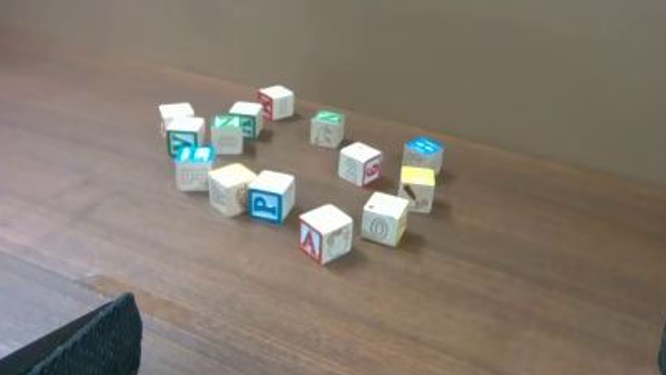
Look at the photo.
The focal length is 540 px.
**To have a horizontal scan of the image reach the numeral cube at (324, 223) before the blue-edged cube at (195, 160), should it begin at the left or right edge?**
Right

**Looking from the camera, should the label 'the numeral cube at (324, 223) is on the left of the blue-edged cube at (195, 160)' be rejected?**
Yes

